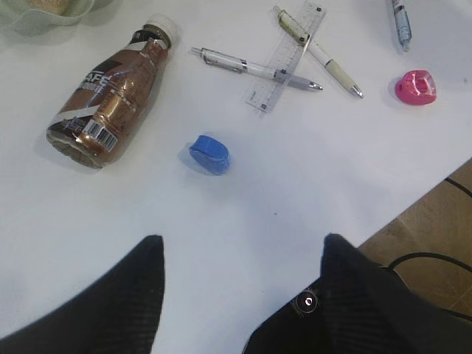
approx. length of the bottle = 167 millimeters
